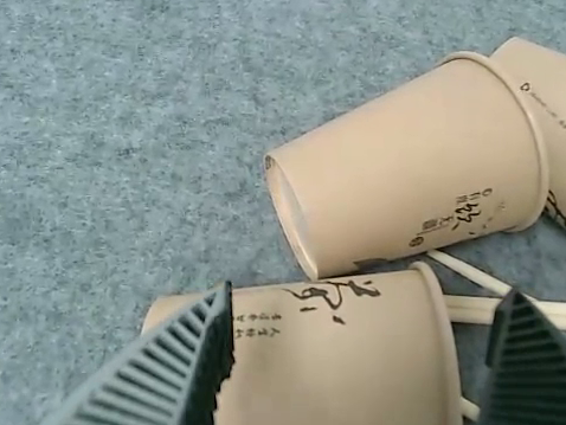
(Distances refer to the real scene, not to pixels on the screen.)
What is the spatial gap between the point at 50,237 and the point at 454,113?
0.517 feet

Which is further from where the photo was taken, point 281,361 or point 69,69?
point 69,69

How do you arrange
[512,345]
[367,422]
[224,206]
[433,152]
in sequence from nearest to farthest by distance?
[512,345] → [367,422] → [433,152] → [224,206]

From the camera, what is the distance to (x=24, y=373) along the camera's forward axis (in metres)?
0.186

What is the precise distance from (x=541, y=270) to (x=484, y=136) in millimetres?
79

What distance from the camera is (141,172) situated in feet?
0.748

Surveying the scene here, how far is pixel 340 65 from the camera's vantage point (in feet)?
0.878

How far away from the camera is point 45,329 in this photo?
0.636ft

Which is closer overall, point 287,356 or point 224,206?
point 287,356

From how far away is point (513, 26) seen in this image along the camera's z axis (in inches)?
11.49

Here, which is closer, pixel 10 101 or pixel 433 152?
pixel 433 152

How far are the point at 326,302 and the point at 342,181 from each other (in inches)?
1.74

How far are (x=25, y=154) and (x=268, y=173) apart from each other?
0.340 ft

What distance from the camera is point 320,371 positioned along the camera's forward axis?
0.137 metres

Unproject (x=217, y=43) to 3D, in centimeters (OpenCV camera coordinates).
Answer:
(-3.3, -8.5, 26.8)

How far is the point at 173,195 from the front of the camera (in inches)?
8.82

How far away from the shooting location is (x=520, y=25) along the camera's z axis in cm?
29.3

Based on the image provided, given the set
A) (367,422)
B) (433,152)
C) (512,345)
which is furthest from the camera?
(433,152)

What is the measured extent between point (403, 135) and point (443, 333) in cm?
7.0

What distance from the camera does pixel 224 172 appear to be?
232 mm

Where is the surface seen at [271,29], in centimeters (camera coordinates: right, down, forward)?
(-0.6, -9.5, 27.6)

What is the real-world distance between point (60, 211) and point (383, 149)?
0.427 ft

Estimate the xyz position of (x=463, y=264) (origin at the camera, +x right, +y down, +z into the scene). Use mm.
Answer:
(74, 21, 219)
